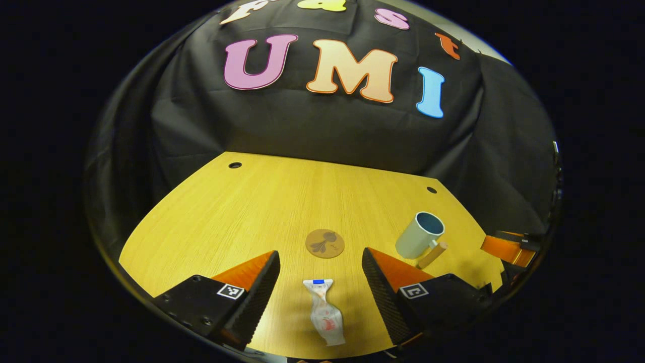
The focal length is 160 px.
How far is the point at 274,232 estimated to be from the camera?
1.087 feet

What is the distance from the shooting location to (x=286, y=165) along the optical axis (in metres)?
0.622

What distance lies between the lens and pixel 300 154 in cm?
67.0

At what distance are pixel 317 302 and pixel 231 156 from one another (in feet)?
2.326

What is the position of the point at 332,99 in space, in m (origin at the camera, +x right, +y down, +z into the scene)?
(0.038, -0.369, 0.534)

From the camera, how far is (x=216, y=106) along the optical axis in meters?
0.520

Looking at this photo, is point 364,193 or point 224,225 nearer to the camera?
point 224,225

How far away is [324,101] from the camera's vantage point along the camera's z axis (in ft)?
1.774

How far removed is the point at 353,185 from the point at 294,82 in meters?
0.496

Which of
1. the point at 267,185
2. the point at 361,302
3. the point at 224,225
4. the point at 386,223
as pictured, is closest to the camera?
the point at 361,302

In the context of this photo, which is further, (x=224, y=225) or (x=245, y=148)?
(x=245, y=148)

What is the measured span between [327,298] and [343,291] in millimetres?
34

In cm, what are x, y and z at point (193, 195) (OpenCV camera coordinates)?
(-39.8, 3.8, 38.0)

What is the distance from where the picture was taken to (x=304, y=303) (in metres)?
0.196

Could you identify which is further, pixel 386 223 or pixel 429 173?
pixel 429 173

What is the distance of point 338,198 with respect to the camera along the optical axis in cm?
47.6

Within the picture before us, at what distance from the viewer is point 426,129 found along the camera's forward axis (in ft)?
1.933

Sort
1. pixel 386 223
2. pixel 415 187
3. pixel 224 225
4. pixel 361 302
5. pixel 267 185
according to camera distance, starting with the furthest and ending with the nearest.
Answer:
pixel 415 187, pixel 267 185, pixel 386 223, pixel 224 225, pixel 361 302

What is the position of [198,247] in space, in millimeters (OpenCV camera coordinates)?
(-267, 154, 245)

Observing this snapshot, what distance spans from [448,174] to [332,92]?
72.9cm

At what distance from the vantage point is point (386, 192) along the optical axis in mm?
536

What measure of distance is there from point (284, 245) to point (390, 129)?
618mm

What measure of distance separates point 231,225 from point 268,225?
0.092m
